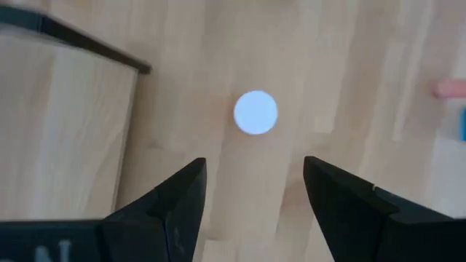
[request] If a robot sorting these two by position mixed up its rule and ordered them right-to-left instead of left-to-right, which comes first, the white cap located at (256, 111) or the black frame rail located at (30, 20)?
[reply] the white cap
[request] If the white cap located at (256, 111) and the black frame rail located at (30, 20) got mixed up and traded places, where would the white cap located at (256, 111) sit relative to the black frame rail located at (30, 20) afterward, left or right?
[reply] left
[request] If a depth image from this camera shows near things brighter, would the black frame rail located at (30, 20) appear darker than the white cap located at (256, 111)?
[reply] no
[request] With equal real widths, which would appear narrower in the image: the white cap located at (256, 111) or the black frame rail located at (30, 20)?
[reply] the white cap
